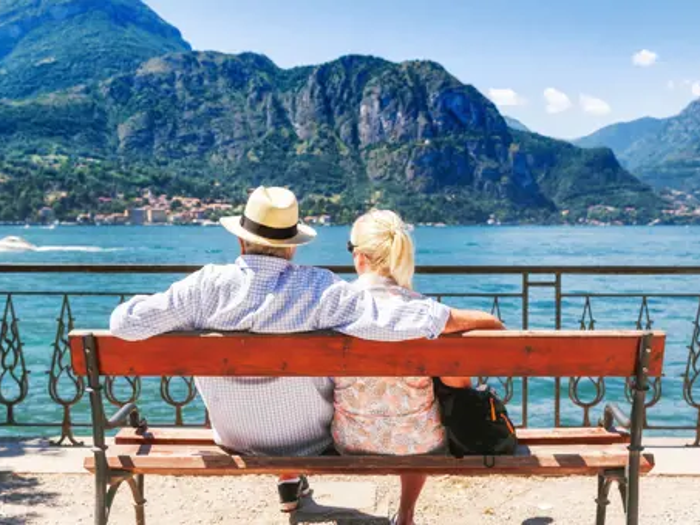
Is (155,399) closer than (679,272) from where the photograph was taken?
No

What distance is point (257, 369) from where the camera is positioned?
2.78m

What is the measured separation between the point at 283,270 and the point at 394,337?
43 centimetres

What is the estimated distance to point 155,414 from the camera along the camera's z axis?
47.8 feet

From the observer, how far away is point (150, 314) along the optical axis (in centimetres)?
275

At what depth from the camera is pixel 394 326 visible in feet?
8.88

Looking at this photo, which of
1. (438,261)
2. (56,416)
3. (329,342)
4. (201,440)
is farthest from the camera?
(438,261)

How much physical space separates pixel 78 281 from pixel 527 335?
2150 inches

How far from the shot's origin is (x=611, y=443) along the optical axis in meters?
3.31

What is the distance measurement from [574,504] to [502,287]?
42.4 metres

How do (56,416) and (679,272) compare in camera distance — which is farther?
(56,416)

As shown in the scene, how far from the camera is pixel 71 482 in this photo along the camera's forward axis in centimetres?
455

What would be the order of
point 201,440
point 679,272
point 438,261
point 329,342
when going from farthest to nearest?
point 438,261, point 679,272, point 201,440, point 329,342

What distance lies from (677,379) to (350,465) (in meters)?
18.9

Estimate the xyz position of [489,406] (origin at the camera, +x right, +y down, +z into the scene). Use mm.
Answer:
(476, 495, 2984)

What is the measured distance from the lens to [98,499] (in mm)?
3026

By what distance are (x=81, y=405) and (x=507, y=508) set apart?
39.9ft

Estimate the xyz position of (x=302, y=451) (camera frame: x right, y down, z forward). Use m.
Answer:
(-0.17, 0.67, 3.12)

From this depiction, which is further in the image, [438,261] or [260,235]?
[438,261]

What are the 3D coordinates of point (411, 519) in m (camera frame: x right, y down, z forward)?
(0.24, 1.00, 3.41)

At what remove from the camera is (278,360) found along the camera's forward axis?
2.77m

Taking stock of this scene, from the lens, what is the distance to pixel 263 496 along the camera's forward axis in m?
4.31

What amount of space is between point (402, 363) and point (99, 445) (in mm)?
1105
